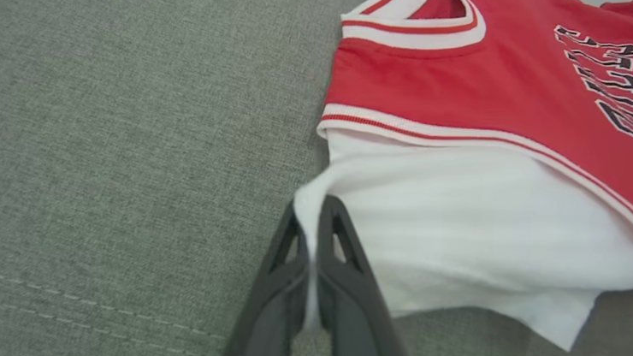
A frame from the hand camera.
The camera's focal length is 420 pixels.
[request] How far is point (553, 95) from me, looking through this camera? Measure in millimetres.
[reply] 221mm.
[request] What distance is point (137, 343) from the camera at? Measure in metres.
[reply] Roughly 0.133m.
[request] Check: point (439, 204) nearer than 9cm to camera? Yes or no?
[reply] no
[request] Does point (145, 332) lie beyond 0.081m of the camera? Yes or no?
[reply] yes
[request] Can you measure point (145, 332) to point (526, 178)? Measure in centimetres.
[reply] About 15.9cm, straight-line.
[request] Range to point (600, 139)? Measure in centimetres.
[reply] Around 20.8cm.
